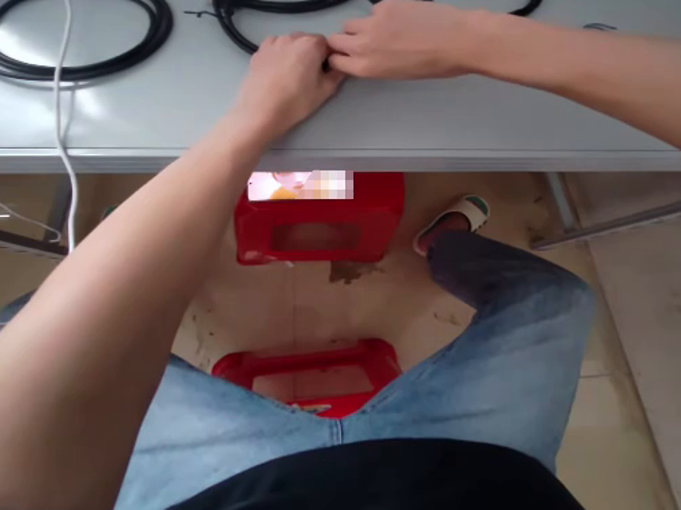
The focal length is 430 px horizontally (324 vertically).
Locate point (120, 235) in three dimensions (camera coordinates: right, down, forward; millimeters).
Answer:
(-100, -13, 204)

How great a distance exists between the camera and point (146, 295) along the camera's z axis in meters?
0.19

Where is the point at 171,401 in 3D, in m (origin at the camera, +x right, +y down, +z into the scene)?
(-0.182, 0.201, 0.543)

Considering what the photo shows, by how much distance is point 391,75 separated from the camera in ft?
0.95

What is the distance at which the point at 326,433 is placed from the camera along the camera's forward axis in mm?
540

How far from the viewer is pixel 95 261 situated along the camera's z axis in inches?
7.58

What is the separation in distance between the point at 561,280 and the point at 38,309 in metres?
0.63

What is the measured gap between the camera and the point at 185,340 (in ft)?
3.48

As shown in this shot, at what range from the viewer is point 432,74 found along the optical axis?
27.8 centimetres

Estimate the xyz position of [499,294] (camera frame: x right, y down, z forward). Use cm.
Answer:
(23.5, 7.2, 67.1)

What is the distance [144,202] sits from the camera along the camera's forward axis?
0.23 metres

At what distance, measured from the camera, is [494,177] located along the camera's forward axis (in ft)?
3.65

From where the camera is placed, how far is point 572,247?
113.0cm
